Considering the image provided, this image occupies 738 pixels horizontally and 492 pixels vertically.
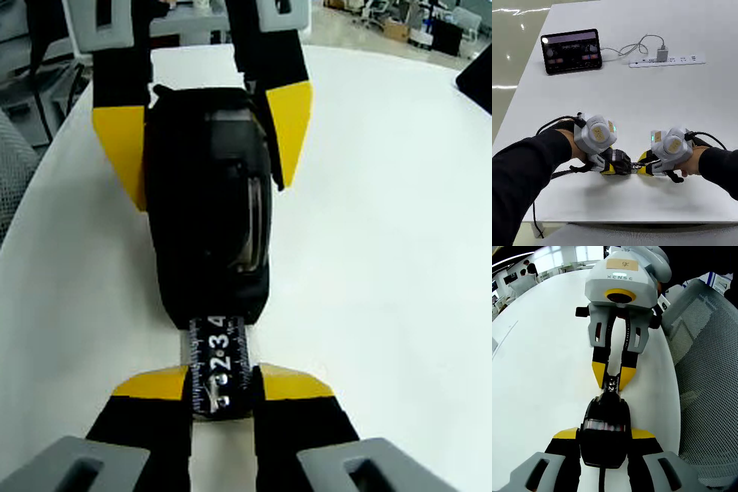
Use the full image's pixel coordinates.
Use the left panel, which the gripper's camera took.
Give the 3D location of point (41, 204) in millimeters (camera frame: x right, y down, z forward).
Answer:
(-137, -26, 182)

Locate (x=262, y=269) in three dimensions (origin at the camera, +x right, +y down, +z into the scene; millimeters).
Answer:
(6, 9, 119)

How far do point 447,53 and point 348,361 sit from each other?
5395mm

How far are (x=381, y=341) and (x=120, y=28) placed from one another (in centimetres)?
17.3

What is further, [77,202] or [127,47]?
[77,202]

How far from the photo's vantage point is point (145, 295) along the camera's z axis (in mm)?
149

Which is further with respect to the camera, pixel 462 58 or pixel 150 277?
pixel 462 58

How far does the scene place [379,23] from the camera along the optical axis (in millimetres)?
3579

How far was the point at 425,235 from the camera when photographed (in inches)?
7.26

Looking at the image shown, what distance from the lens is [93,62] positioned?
0.096 m

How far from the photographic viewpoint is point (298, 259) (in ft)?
0.551

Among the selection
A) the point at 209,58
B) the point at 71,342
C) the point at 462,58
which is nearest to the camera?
the point at 71,342

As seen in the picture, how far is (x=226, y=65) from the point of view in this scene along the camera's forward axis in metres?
0.348

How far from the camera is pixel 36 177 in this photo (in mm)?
200

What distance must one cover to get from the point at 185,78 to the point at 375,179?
0.231 meters

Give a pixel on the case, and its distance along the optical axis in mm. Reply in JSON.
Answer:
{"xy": [211, 200], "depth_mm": 101}

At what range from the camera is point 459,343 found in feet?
0.451

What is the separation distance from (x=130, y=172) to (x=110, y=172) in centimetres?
10.0
